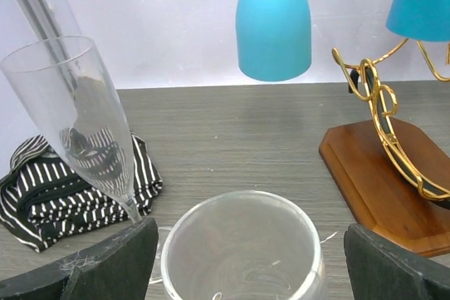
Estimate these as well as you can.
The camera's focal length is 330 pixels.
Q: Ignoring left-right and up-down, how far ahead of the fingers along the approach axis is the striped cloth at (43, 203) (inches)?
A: Estimated 5.9 in.
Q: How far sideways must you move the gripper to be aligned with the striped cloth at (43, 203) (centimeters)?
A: Maybe 24.9 cm to the left.
